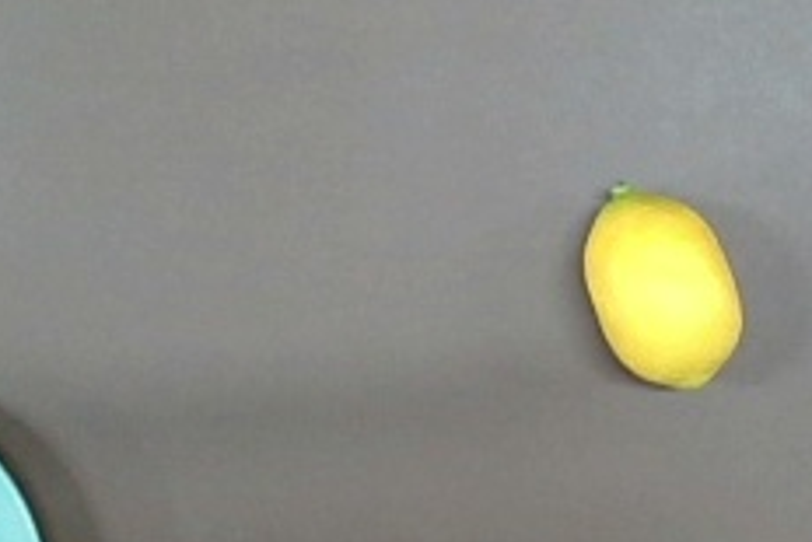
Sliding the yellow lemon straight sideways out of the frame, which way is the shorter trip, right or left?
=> Right.
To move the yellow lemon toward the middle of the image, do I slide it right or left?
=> Left.
